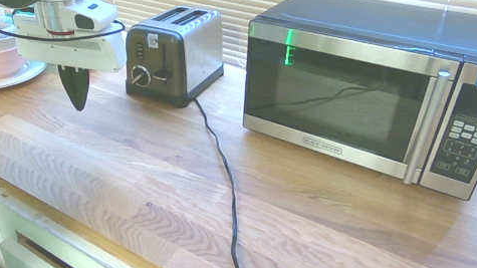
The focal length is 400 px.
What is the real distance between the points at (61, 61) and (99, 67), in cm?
7.3
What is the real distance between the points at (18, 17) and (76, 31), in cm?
12.9
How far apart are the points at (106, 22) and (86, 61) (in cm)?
8.7
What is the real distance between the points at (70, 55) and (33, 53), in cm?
7.5
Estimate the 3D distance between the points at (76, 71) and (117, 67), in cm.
8.9
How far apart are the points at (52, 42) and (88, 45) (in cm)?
6.8
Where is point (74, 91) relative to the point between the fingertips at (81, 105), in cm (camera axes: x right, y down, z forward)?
-0.4, -2.6, -2.8
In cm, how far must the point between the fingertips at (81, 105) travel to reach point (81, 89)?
4.7
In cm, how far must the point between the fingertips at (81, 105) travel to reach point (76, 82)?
5.9
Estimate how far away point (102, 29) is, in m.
0.622
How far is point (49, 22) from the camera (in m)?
0.622
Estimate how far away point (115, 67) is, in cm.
66.3
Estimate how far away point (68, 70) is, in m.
0.704
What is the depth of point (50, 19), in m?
0.618
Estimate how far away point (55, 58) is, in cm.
68.8
